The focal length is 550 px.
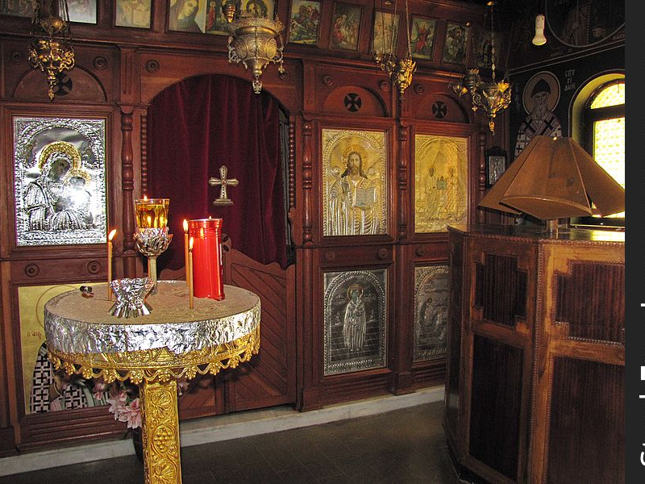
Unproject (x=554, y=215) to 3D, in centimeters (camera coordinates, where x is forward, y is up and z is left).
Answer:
(307, 15, -130)

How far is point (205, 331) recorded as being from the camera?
1911 millimetres

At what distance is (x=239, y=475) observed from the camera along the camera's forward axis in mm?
3649

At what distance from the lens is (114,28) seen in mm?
3913

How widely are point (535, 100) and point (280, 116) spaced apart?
7.68 ft

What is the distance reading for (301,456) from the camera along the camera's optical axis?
3.91 meters

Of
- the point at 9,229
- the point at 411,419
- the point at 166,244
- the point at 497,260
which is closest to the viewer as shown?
the point at 166,244

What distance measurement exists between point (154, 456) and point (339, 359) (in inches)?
100

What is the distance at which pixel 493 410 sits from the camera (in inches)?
125

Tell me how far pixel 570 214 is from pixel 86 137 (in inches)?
128

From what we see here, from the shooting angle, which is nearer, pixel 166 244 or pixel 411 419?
pixel 166 244

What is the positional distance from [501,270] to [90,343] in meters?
2.18

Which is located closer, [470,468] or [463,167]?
[470,468]

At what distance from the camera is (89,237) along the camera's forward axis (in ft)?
13.1

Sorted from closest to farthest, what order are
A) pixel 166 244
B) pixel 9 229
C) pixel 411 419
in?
pixel 166 244, pixel 9 229, pixel 411 419

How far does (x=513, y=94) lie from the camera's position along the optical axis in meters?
5.26

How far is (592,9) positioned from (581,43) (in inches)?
10.6

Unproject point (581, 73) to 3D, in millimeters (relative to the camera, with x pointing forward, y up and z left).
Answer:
(4601, 1413, -2178)

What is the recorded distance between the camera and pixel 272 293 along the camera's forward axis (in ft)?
15.1

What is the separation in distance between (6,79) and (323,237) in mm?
2542

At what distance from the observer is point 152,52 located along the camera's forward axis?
4.05 metres

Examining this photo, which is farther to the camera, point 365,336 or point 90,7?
point 365,336

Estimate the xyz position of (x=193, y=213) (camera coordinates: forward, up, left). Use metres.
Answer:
(4.31, 0.22, 1.00)
